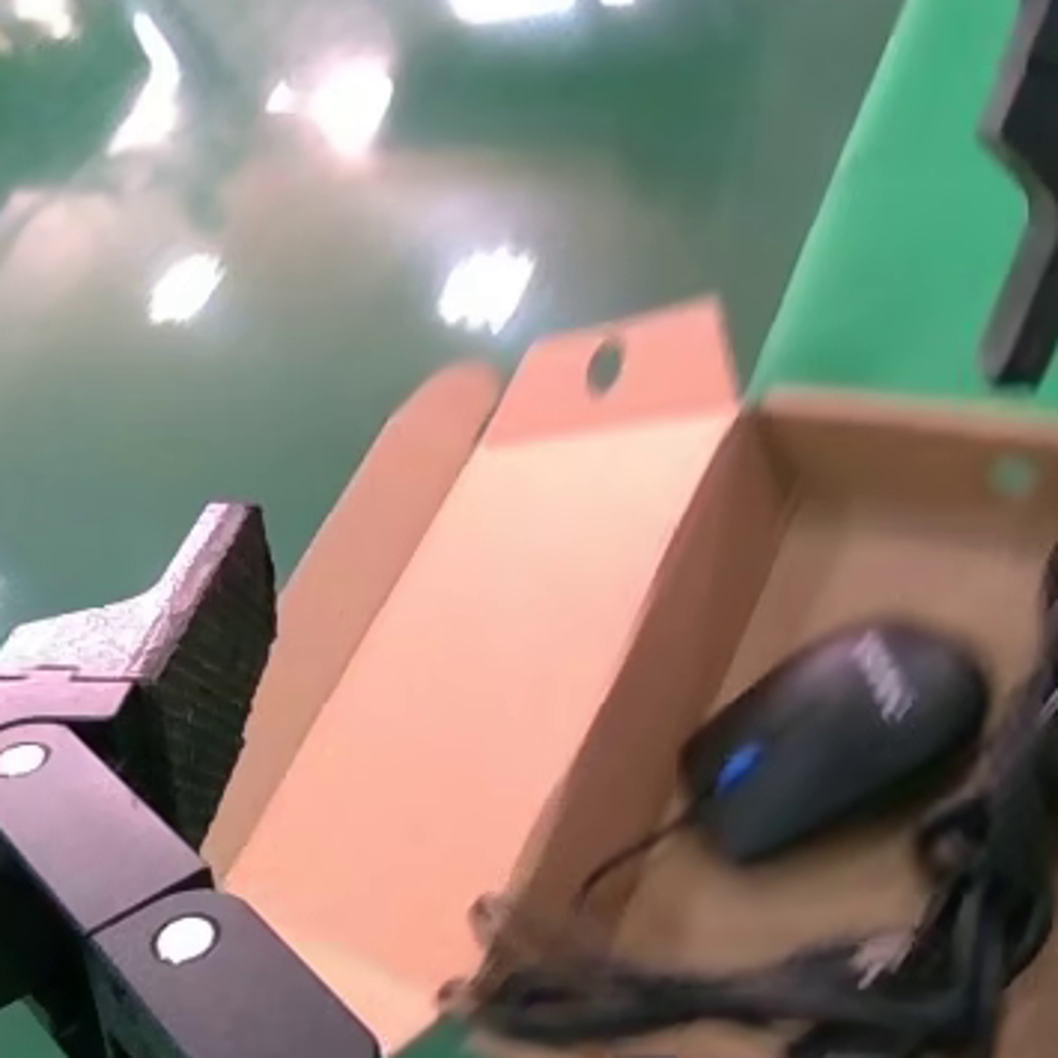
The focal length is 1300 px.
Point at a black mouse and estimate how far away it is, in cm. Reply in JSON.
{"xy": [832, 734], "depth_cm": 41.0}
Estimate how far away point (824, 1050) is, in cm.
37.7
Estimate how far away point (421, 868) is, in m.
0.46
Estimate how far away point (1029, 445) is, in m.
0.42
